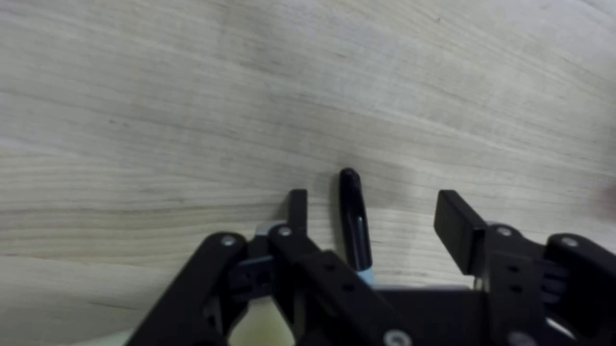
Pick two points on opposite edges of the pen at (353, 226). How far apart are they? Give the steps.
Real span: about 1.2 cm
Edge pixels: (341, 228), (367, 224)
Span in pixels = sqrt((367 - 341)^2 + (228 - 224)^2) = 26 px
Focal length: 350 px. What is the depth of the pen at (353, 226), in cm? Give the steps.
Depth = focal length * real span / span in pixels = 350 * 1.2 / 26 = 16.2 cm
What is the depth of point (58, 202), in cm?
13.7
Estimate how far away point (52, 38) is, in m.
0.125
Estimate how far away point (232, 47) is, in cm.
14.2
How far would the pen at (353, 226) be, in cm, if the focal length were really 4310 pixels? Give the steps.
Depth = focal length * real span / span in pixels = 4310 * 1.2 / 26 = 198.9 cm
